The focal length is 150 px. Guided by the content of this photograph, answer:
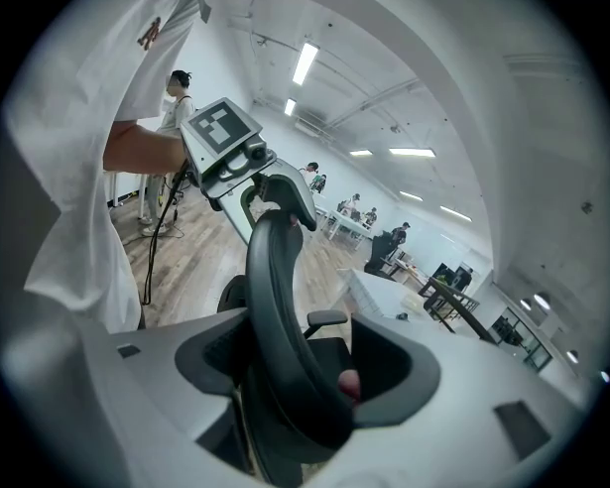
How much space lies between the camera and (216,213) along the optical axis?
7.875 feet

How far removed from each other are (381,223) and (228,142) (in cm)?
712.8

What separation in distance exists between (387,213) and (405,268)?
458.7cm

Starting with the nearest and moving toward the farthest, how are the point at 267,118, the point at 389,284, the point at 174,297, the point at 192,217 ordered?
the point at 174,297, the point at 389,284, the point at 192,217, the point at 267,118

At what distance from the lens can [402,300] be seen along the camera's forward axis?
1073 millimetres

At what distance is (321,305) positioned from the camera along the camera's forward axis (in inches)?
70.55

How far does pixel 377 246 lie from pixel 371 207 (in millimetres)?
4183

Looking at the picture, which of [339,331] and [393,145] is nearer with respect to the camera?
[339,331]

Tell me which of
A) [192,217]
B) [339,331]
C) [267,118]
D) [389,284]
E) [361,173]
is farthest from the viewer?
[361,173]

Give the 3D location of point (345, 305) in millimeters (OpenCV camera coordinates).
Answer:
(571, 876, 1988)

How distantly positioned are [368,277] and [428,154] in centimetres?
275.9

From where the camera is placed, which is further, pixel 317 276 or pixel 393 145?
pixel 393 145

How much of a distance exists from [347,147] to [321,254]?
453.5 centimetres

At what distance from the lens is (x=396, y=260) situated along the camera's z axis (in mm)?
2594

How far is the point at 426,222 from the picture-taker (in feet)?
16.894

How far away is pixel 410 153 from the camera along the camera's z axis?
244.3 centimetres

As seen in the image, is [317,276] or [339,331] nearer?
[339,331]

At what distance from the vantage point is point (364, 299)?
0.972 m

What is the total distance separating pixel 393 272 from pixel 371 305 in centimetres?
207.5

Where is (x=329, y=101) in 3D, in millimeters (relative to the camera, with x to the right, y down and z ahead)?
(671, -3823, 3039)

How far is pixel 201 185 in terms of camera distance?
14.9cm

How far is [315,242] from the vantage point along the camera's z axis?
3607 mm

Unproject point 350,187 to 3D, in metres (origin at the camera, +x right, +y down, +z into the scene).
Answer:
(1.835, -2.246, 5.623)
